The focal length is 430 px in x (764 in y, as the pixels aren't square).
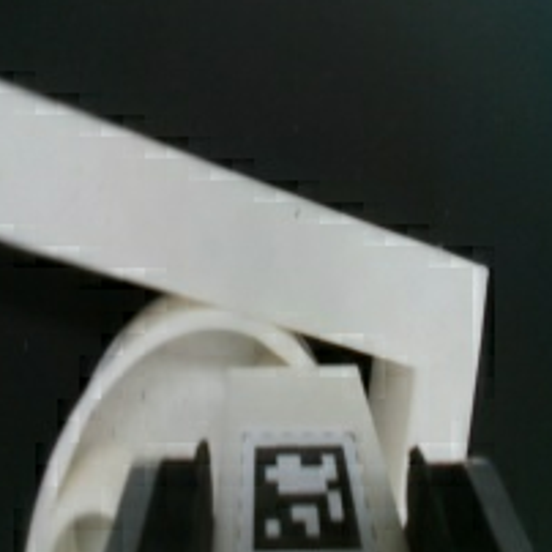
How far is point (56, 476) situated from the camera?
11.6cm

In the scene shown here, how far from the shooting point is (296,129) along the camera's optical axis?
147mm

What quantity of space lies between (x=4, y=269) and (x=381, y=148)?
125 mm

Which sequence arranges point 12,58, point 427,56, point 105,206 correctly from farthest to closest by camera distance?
point 427,56, point 12,58, point 105,206

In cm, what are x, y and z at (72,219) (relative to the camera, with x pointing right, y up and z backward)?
(-5.1, 0.8, -10.9)

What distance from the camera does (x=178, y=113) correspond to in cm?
14.0

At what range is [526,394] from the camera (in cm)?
17.1

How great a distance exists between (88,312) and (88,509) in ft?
0.12

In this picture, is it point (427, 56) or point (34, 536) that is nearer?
point (34, 536)

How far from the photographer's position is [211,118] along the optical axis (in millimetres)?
142

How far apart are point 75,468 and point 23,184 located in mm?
47

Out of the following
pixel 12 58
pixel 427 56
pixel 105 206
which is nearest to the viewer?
pixel 105 206

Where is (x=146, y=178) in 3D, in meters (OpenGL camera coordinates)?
(-0.033, 0.014, -0.111)

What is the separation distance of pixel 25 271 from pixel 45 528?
0.152ft

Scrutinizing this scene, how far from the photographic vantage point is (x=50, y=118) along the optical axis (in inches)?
4.17

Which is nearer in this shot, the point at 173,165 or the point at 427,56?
the point at 173,165

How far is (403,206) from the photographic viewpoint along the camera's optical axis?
0.511ft

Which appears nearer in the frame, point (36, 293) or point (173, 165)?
point (173, 165)

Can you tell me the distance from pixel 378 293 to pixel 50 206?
0.290 feet

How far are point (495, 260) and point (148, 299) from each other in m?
0.13

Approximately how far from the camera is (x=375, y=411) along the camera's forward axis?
0.15 m

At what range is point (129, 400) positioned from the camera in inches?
5.26

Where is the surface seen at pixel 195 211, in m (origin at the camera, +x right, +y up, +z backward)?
(-0.021, 0.010, -0.114)
